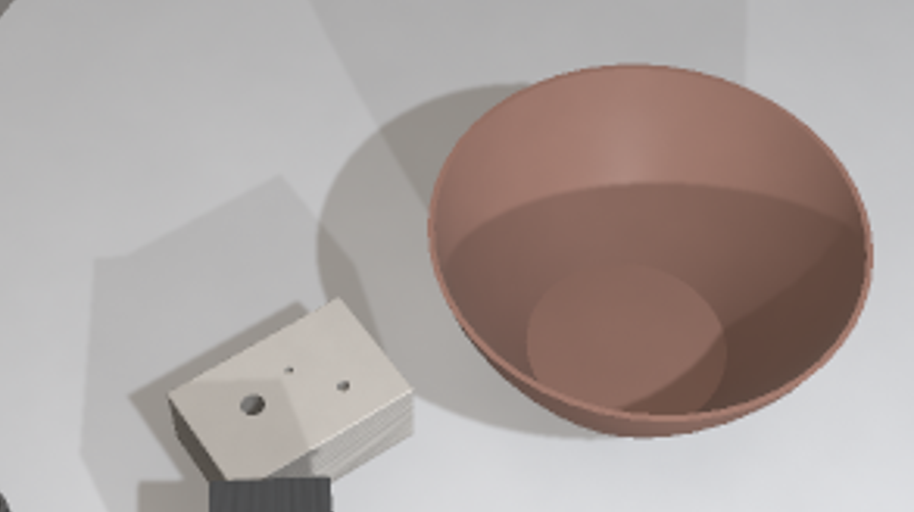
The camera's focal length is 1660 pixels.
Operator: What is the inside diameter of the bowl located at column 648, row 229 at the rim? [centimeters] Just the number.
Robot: 19.8
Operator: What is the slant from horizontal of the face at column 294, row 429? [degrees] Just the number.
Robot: 0
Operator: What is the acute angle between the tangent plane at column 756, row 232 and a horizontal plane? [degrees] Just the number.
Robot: 62
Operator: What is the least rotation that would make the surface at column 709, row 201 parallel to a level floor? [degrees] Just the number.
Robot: 62
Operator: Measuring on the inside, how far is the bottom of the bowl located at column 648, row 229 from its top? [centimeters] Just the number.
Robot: 9.9
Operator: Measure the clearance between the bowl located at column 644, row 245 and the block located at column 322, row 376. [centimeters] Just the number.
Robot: 3.9
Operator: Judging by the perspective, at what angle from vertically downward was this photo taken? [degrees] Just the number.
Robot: 36
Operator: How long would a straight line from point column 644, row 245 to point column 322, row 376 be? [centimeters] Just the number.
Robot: 19.2
